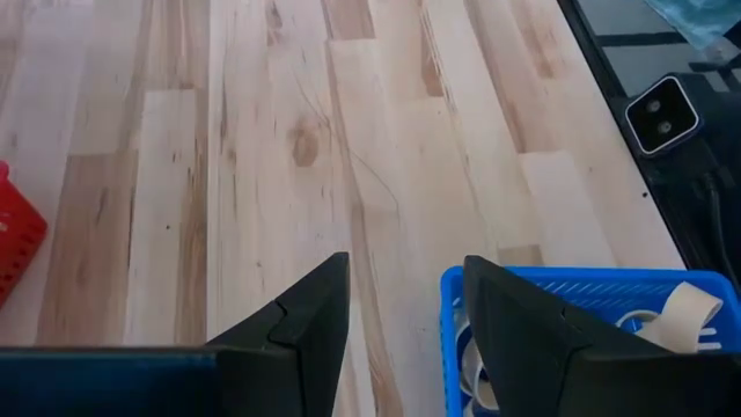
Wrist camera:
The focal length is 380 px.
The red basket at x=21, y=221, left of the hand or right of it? Left.
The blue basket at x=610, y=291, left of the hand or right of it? Right.
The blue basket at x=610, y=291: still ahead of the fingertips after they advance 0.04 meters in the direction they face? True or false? True.
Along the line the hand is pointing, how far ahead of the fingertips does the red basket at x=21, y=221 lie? 0.087 meters.
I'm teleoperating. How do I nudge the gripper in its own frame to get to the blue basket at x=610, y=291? 0.115 meters right, then 0.051 meters down, then 0.074 meters forward.
